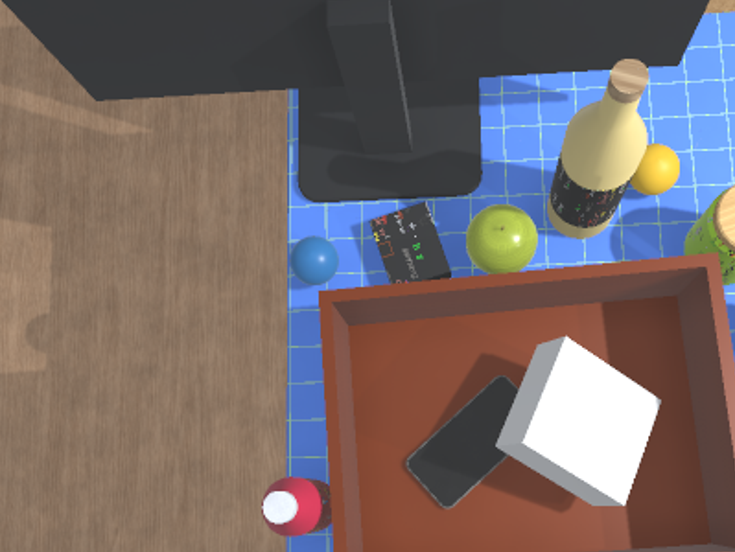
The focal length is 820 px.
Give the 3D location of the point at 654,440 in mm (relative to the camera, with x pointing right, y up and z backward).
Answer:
(315, -180, -871)

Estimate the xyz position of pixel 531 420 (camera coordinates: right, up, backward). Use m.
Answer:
(0.159, -0.140, -0.774)

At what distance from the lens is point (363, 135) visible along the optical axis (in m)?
0.944

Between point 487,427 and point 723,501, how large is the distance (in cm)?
25.1

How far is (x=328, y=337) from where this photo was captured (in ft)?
2.715

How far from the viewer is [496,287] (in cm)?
82.6

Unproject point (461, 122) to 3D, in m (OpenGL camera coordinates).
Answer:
(0.113, 0.181, -0.991)

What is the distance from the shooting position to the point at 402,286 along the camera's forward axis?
2.731ft

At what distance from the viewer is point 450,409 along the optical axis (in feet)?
2.980

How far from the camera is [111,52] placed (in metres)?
0.829

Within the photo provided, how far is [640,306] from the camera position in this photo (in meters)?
0.913

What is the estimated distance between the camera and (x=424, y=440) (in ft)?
2.961

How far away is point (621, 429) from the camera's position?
0.811m
